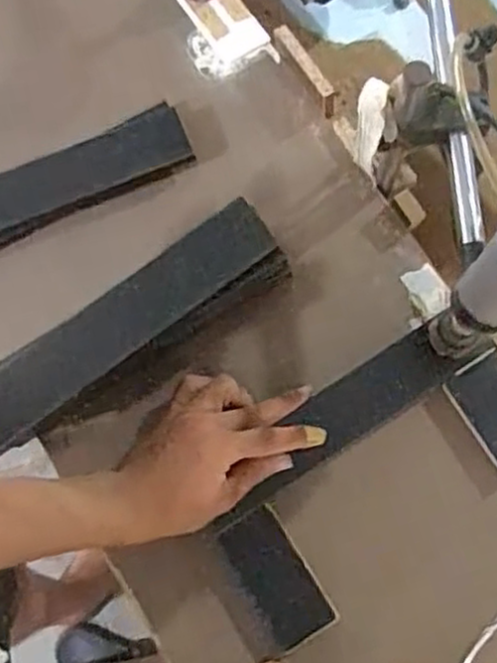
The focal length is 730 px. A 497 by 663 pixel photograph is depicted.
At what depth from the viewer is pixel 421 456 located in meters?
0.634

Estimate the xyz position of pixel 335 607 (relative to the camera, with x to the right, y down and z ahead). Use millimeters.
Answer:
(75, 233, 627)

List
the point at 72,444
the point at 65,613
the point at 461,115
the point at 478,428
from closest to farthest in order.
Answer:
the point at 461,115
the point at 478,428
the point at 72,444
the point at 65,613

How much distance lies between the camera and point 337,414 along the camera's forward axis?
644 mm

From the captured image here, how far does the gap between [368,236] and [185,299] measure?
195 mm

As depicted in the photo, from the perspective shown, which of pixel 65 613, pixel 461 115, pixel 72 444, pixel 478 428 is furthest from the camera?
pixel 65 613

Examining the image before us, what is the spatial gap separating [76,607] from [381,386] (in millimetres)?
1007

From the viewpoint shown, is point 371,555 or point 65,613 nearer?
point 371,555

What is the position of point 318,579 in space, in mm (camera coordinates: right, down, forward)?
(61, 210, 631)

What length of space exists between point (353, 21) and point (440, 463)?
0.501 metres

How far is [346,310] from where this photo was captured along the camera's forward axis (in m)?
0.663

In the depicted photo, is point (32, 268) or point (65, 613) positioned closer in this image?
point (32, 268)

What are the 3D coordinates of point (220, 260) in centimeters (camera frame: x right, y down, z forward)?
(-2.1, -5.6, 58.1)

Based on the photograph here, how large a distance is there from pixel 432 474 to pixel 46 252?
411 mm

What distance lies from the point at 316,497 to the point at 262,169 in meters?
0.296

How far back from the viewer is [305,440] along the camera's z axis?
61.0 cm

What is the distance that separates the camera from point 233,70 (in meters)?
0.730

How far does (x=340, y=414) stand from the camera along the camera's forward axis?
25.34 inches

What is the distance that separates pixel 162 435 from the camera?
0.619 metres

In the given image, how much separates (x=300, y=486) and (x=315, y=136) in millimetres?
326

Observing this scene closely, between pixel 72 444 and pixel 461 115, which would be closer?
pixel 461 115

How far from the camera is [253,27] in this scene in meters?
0.731

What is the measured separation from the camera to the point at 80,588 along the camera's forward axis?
1.446 metres
